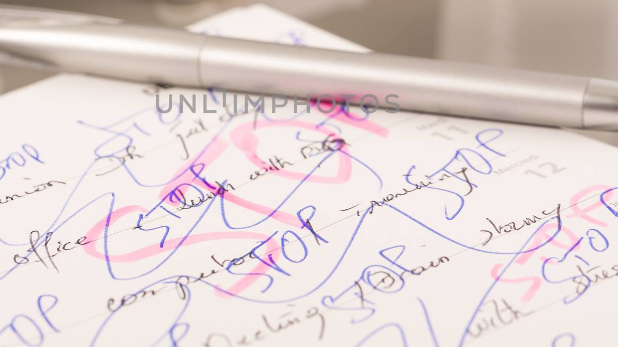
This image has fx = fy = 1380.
How much distance separates the camera from the spot at pixel (x=250, y=235)? Answer in a sentence.
Answer:
In camera coordinates, the spot at pixel (x=250, y=235) has a depth of 230 mm.
The pen clip at (x=24, y=19) from the pen barrel at (x=395, y=81), distance? Answer in a sentence.
Answer:
The real-world distance between the pen clip at (x=24, y=19) and the pen barrel at (x=395, y=81) is approximately 77 mm.
What is the depth value of the pen clip? Answer in a sentence.
Answer:
As far as I can tell, the pen clip is 278 mm from the camera.
How far into the scene is the spot at pixel (x=31, y=171), counting from the camera? Answer in a sentence.
Answer:
The camera sees the spot at pixel (x=31, y=171) at a depth of 247 mm.
Which is the more faraway one, the spot at pixel (x=431, y=289) or the pen barrel? Answer in a sentence.
Answer:
Of the spot at pixel (x=431, y=289) and the pen barrel, the one farther from the camera is the pen barrel.
